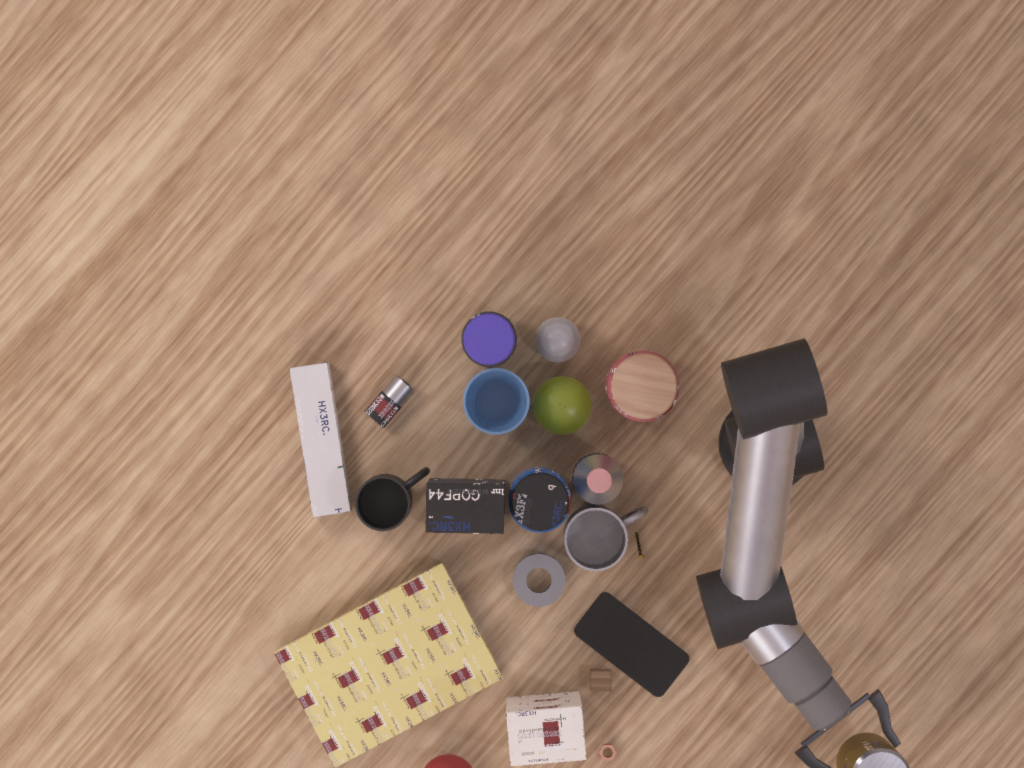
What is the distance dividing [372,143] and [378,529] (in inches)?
19.38

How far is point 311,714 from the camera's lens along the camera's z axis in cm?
371.4

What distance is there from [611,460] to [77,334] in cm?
69.8

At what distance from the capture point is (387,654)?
3.714 m

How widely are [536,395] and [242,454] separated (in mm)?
382

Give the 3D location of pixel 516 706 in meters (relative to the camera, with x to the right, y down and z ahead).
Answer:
(0.006, 0.396, 3.633)

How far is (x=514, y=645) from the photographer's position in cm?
374.8

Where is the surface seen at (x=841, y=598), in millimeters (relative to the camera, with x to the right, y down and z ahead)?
(417, 272, 3748)

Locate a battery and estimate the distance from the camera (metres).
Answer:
(389, 401), 3.714 metres

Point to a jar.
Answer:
(489, 339)

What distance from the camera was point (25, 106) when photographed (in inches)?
147.50

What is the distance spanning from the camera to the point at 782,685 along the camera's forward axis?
11.692 feet

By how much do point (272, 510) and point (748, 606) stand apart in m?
0.633

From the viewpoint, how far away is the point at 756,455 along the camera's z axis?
3414 mm

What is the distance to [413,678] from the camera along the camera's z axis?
371.4 centimetres

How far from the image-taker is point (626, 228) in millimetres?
3747
